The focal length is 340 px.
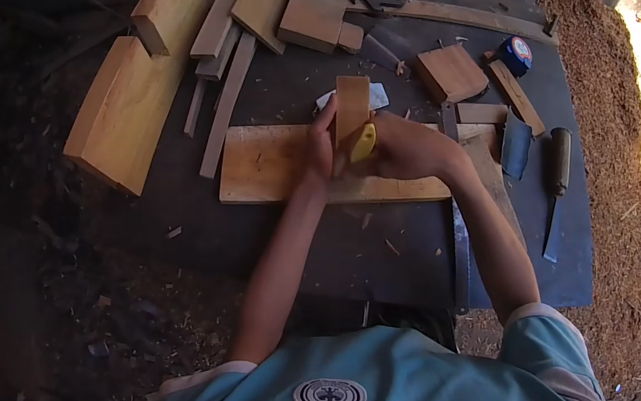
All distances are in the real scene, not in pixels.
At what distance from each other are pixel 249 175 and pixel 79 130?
0.239 meters

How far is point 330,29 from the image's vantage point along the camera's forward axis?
527 millimetres

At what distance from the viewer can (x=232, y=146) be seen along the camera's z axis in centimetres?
47.6

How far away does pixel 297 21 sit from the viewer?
1.687 ft

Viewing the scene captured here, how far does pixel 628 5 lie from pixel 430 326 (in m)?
2.195

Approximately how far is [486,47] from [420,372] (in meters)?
0.562

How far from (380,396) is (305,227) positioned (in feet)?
0.753

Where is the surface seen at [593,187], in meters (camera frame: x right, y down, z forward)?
(1.154, -0.022, 1.117)

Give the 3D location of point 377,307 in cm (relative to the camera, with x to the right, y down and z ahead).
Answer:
(7.6, 14.7, 44.7)

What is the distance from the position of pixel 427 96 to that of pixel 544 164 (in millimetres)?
229

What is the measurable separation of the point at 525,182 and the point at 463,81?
0.191 metres

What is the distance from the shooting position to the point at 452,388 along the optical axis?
22.2 cm

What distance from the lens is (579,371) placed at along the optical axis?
193 mm

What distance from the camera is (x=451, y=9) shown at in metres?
0.568

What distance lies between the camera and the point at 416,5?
56.6cm

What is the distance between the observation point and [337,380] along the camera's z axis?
252 millimetres

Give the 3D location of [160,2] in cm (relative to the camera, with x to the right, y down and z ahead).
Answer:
(-24.0, -28.4, 40.4)

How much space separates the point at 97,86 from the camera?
353mm
